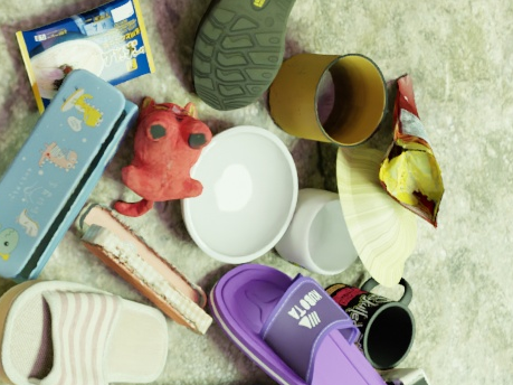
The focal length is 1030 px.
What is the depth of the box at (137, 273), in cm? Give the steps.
Opposite edges: (82, 213), (209, 327)
Actual size ≈ 17.7 cm
Size in pixels = √((209 − 82)² + (327 − 213)²) = 171 px
Depth = focal length × actual size ÷ size in pixels = 1030 × 17.7 ÷ 171 = 106.6 cm
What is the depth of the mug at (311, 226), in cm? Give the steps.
Opposite edges: (315, 188), (315, 274)
Actual size ≈ 9.9 cm
Size in pixels = 274 − 188 = 86 px
Depth = focal length × actual size ÷ size in pixels = 1030 × 9.9 ÷ 86 = 118.6 cm
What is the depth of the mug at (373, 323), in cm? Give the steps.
Opposite edges: (374, 280), (374, 367)
Actual size ≈ 10.4 cm
Size in pixels = 367 − 280 = 87 px
Depth = focal length × actual size ÷ size in pixels = 1030 × 10.4 ÷ 87 = 123.1 cm
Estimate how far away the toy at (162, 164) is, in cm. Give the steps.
Opposite edges: (168, 102), (138, 217)
Actual size ≈ 12.1 cm
Size in pixels = √((168 − 138)² + (217 − 102)²) = 119 px
Depth = focal length × actual size ÷ size in pixels = 1030 × 12.1 ÷ 119 = 104.7 cm
